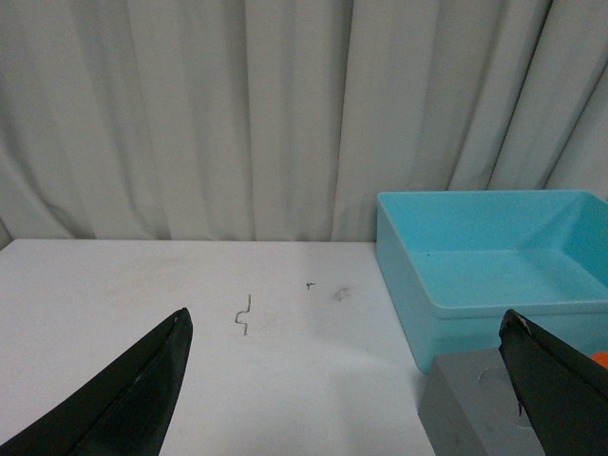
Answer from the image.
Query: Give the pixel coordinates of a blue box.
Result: (493,262)
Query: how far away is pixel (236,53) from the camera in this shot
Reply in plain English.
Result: Close to 448 mm.
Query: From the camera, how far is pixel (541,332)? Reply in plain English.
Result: Approximately 89 mm.
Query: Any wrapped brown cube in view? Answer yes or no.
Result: No.
